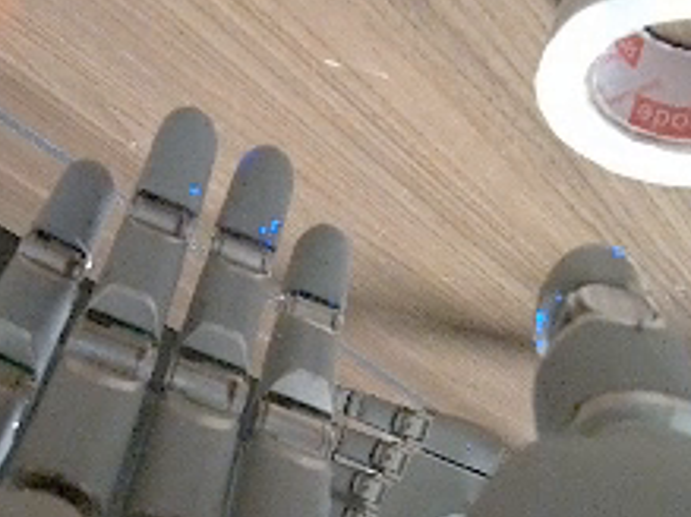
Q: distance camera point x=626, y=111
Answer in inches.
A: 8.1
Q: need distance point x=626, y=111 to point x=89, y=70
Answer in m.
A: 0.232
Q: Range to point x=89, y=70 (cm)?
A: 32.9
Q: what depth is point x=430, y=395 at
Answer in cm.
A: 60.7
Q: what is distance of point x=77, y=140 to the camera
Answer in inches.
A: 16.0
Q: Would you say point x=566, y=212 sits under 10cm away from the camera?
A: No
